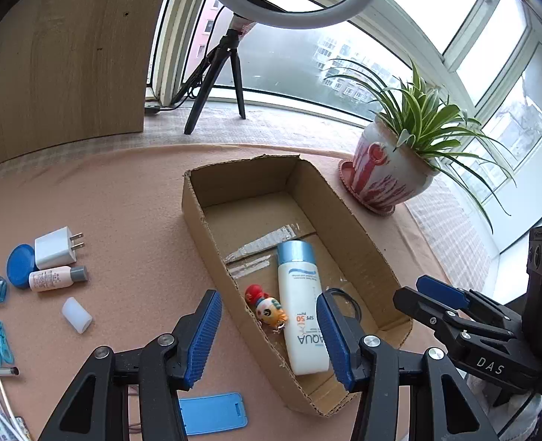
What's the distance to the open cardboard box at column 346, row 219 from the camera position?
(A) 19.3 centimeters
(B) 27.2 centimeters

(B) 27.2 centimeters

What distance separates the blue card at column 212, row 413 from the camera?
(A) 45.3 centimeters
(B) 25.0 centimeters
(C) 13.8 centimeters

(C) 13.8 centimeters

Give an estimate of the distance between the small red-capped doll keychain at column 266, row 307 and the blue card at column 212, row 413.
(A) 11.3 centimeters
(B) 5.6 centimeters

(A) 11.3 centimeters

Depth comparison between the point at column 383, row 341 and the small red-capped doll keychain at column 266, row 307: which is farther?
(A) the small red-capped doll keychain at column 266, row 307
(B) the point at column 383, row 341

(A) the small red-capped doll keychain at column 266, row 307

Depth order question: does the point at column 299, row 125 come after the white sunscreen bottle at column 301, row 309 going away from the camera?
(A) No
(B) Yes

(B) Yes

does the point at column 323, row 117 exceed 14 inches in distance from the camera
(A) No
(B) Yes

(B) Yes

